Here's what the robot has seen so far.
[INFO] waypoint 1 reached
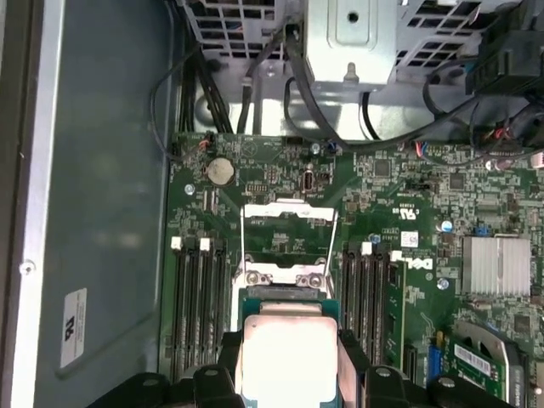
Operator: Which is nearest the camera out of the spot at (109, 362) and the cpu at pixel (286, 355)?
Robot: Closer: the cpu at pixel (286, 355)
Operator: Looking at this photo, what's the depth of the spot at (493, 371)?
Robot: Approximately 0.188 m.
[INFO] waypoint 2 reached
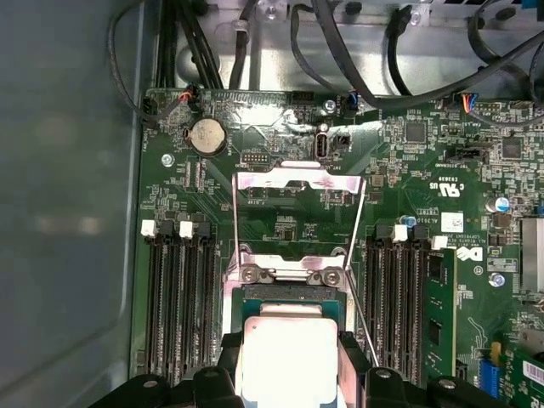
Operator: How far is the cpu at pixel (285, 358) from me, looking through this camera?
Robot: Somewhere near 0.149 m.
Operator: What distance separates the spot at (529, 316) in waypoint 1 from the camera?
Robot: It's roughly 0.251 m from the lens.
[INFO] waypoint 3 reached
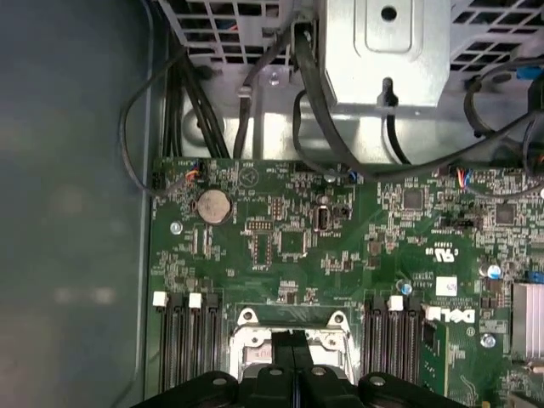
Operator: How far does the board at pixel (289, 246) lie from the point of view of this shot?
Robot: Approximately 0.209 m.
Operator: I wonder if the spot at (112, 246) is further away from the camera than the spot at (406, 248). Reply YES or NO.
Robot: NO
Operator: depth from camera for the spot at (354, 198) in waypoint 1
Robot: It's about 0.257 m away.
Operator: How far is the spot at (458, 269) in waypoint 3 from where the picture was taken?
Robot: Estimated at 0.207 m.
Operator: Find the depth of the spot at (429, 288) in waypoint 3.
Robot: The depth is 0.207 m.
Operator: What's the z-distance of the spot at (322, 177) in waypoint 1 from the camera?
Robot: The depth is 0.252 m.
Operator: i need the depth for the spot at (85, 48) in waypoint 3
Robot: About 0.138 m.
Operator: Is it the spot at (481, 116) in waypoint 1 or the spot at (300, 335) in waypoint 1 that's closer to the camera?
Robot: the spot at (300, 335) in waypoint 1
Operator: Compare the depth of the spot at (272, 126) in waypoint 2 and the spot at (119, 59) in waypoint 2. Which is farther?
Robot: The spot at (272, 126) in waypoint 2 is deeper.
